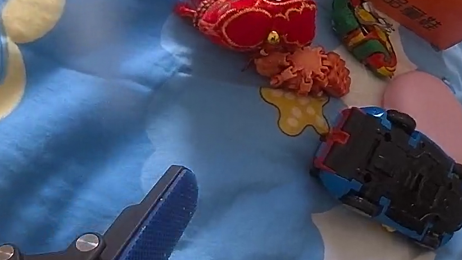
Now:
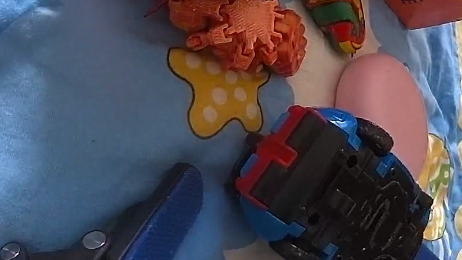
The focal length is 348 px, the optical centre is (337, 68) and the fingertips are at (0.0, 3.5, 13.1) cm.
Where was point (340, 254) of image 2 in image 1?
[393, 206]
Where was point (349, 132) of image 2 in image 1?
[381, 118]
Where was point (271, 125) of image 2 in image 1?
[332, 124]
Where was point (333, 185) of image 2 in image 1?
[376, 154]
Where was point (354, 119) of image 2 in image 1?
[385, 111]
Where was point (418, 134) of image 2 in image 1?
[459, 128]
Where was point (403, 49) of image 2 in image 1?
[439, 66]
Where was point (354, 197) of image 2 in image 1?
[395, 162]
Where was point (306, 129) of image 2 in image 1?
[353, 120]
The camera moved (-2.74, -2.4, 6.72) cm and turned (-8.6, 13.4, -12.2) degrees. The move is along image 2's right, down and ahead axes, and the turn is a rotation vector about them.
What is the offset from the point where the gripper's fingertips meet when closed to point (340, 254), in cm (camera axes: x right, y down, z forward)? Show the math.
In image 1: (393, 206)
Lens distortion: noticeable, but triangulation still works here
With the camera's turn undone = (393, 206) rotated by (8.6, -13.4, 12.2) degrees = (287, 148)
Disparity in y = 148 − 254 = -106 px
Pixels from centre = 148 − 68 = 80 px
Depth = (focal length × move down − pixels from centre × move ahead) ÷ disparity = (348 × (-2.4) − 80 × 6.72) ÷ (-106) = (-835.2 − 537.6) ÷ (-106) = -1372.8 ÷ (-106) = 13.0 cm
Right of the camera ≈ 0.1 cm
Down from the camera ≈ 7.8 cm
Offset = (right, down, depth) − fingertips = (0.1, 7.8, 13.0) − (0.0, 3.5, 13.1) = (0.1, 4.3, -0.1) cm
If I closed now, would that point be between the fingertips? no
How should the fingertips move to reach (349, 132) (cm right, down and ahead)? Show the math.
In image 1: (381, 118)
Lens distortion: small
With the camera's turn undone = (381, 118) rotated by (8.6, -13.4, 12.2) degrees = (294, 65)
Disparity in y = 65 − 132 = -67 px
Pixels from centre = 65 − 68 = -3 px
Depth = (focal length × move down − pixels from centre × move ahead) ÷ disparity = (348 × (-2.4) − (-3) × 6.72) ÷ (-67) = (-835.2 − (-20.16)) ÷ (-67) = -815.04 ÷ (-67) = 12.2 cm
Right of the camera = (x − centre x) × depth ÷ focal length = (349 − 337) × 12.2 ÷ 348 = 0.4 cm
Down from the camera = (y − centre y) × depth ÷ focal length = (132 − 68) × 12.2 ÷ 348 = 2.2 cm
Offset = (right, down, depth) − fingertips = (0.4, 2.2, 12.2) − (0.0, 3.5, 13.1) = (0.4, -1.3, -0.9) cm
If I closed now, would that point be between the fingertips? maybe
